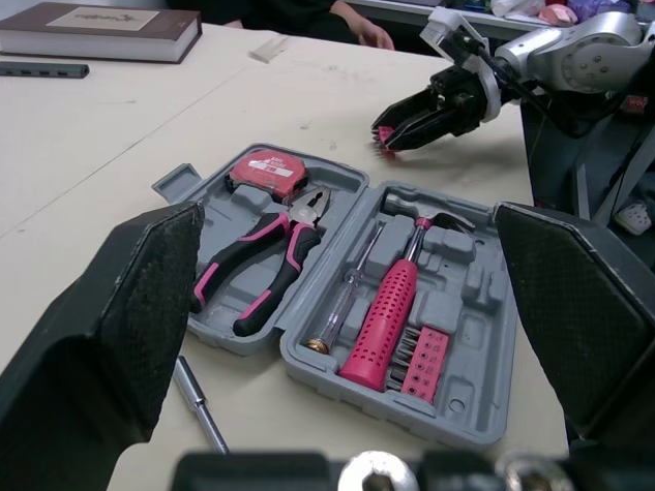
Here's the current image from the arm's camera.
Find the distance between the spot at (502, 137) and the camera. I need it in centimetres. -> 46.7 centimetres
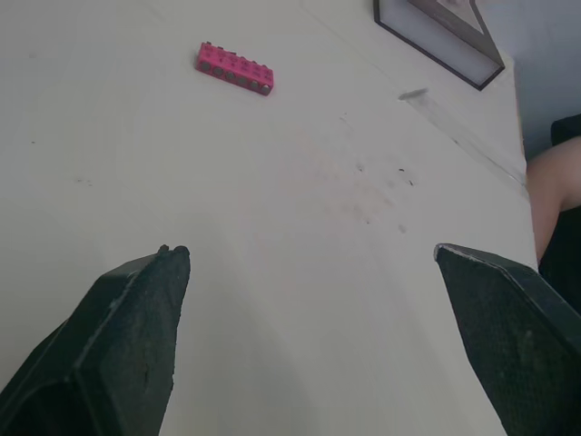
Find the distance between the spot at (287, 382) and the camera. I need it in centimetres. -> 12.6 centimetres
